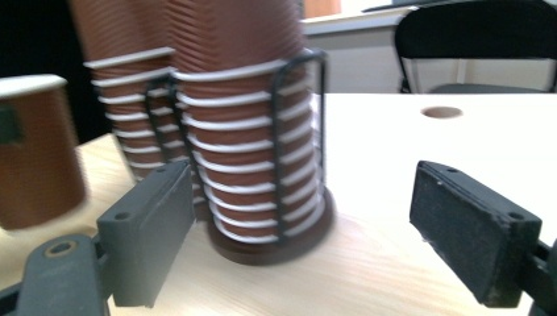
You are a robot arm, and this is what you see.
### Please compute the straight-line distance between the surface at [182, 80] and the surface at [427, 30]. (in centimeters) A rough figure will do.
97 cm

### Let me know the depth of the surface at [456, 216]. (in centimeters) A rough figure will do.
8 cm

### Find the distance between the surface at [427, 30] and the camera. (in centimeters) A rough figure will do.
90 cm

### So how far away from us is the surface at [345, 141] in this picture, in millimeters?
361 mm

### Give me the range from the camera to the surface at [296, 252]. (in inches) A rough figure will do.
8 in

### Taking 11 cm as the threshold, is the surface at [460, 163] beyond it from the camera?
yes

